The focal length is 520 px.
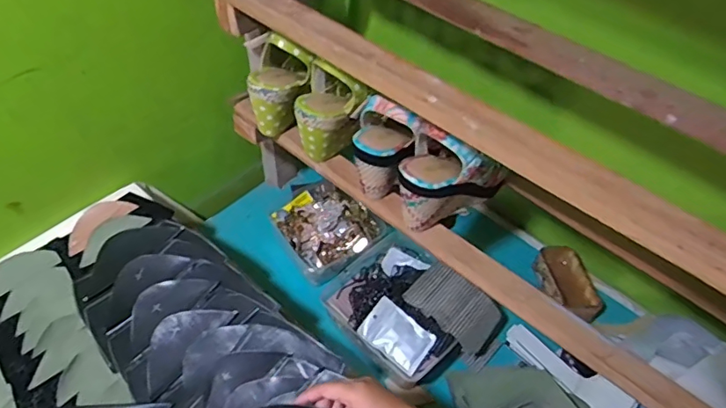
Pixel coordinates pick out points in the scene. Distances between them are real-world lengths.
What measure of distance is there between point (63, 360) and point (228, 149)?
17.24 inches

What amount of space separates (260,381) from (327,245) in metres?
0.287

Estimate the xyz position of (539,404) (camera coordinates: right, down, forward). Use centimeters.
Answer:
(24.6, 28.0, 72.1)

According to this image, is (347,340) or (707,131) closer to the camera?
(707,131)

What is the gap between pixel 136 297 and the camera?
0.671m

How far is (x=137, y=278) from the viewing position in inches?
27.04

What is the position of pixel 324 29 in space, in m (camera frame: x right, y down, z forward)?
(-0.042, -0.194, 0.574)

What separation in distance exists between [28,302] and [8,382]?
0.363 feet

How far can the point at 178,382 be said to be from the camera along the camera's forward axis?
61.3cm

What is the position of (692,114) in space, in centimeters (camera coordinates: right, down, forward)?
(31.6, -8.6, 49.7)

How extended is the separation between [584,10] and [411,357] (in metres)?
0.527

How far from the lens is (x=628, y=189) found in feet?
1.432

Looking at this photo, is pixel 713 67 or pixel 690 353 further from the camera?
pixel 690 353

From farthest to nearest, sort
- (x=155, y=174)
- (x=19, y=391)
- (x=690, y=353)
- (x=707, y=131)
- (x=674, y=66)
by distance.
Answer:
(x=155, y=174) > (x=690, y=353) > (x=674, y=66) > (x=19, y=391) > (x=707, y=131)

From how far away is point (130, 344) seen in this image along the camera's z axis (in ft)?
2.082

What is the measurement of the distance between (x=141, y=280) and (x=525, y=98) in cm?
63.9

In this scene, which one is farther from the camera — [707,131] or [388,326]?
[388,326]

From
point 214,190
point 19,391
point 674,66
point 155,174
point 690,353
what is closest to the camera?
point 19,391

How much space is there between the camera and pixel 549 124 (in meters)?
0.847

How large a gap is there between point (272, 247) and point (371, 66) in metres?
0.453

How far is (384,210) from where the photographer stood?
66.8cm

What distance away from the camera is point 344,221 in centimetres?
87.0

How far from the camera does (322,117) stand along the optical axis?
0.636 m
